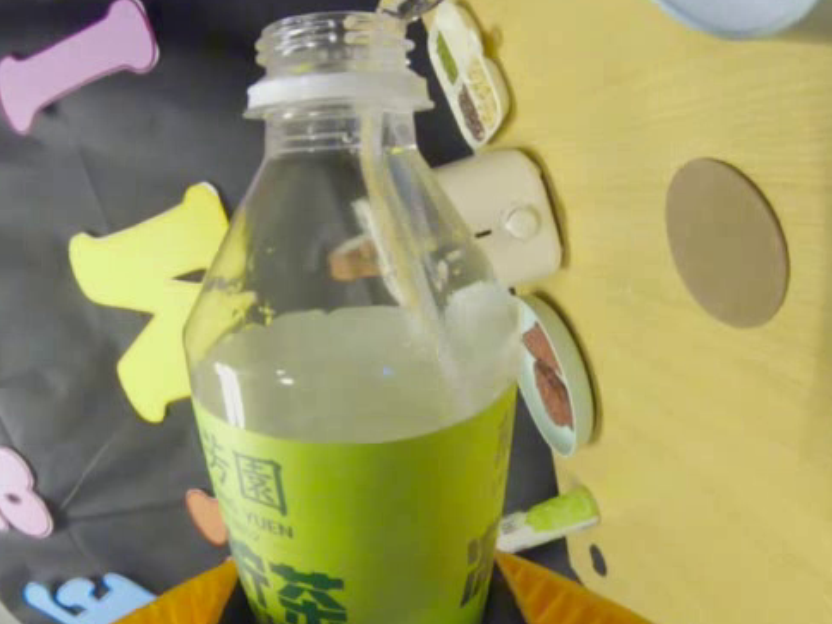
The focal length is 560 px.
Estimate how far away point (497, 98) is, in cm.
52.2
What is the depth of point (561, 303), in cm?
66.1
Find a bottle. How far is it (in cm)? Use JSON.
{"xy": [351, 322], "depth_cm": 8.0}
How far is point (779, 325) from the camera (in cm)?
25.8
